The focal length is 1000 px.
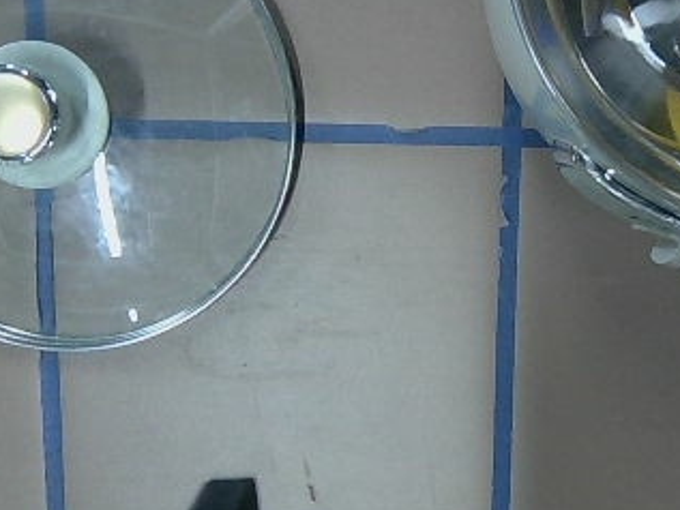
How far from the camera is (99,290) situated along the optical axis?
54.1cm

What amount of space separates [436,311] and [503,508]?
0.372ft

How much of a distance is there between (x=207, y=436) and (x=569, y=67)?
0.288 meters

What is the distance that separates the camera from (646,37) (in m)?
0.448

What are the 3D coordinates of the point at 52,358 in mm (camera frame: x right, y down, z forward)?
(-148, 54, 552)

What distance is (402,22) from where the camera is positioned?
503 mm

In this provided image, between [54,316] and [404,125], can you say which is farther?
[54,316]

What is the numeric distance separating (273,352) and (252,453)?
56 millimetres

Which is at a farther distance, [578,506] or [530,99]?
[578,506]

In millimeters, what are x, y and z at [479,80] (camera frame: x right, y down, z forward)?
(70, -88, 502)

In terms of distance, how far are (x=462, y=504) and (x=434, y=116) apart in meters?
0.207

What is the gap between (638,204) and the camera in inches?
15.17

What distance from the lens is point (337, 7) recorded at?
0.506 m

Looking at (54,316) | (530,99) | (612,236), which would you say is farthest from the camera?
(54,316)

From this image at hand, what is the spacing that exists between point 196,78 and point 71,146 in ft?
0.238

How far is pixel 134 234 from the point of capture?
535 millimetres

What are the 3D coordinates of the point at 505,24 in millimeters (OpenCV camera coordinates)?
(64, -90, 387)

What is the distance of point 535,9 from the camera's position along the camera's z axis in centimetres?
36.5

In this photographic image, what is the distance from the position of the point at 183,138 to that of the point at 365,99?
0.309ft

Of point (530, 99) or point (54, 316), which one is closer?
point (530, 99)

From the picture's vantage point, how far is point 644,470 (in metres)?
0.518

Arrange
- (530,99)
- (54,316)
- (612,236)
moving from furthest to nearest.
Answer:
(54,316), (612,236), (530,99)

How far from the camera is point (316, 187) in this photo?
0.520m
